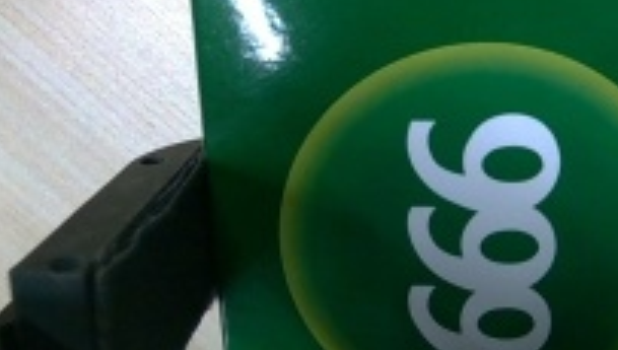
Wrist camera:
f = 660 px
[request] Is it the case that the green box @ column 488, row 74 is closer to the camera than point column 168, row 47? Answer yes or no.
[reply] yes
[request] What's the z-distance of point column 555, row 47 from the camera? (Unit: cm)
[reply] Roughly 7.5 cm.
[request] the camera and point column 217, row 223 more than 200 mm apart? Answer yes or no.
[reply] no
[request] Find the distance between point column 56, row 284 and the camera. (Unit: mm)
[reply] I'd say 68 mm.
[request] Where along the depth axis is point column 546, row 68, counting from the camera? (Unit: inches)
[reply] Maybe 3.0 in.
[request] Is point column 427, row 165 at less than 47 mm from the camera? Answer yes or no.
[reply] no
